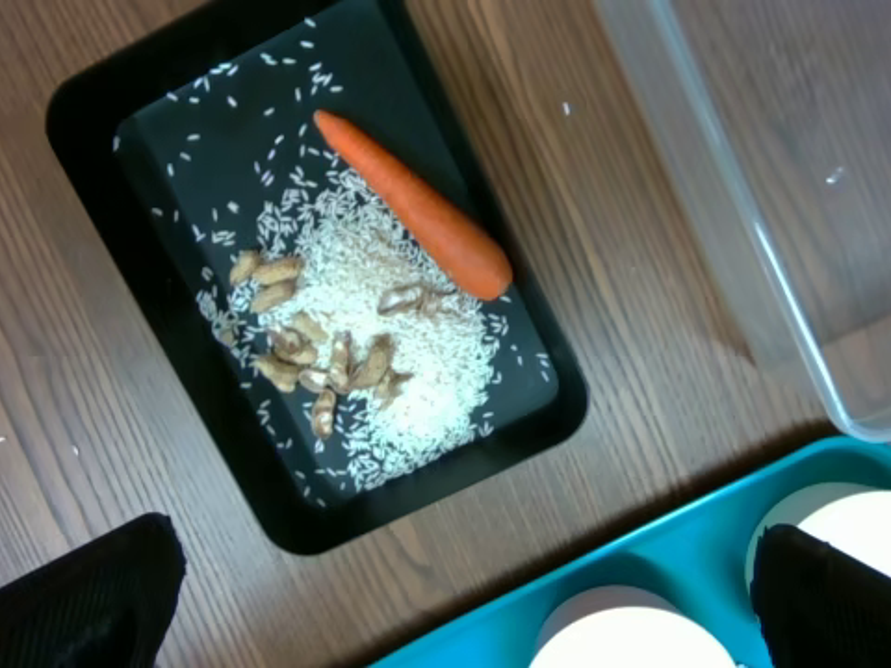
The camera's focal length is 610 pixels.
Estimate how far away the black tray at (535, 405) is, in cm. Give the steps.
Physical span ≈ 18.7 cm
Opposite edges: (156, 333), (482, 175)
Apparent span = √((482 − 156)² + (333 − 175)²) = 362 px
Distance from the camera = focal length × physical span / apparent span = 610 × 18.7 / 362 = 31.5 cm
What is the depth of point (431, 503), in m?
0.36
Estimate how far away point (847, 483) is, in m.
0.33
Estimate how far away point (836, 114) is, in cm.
32.5
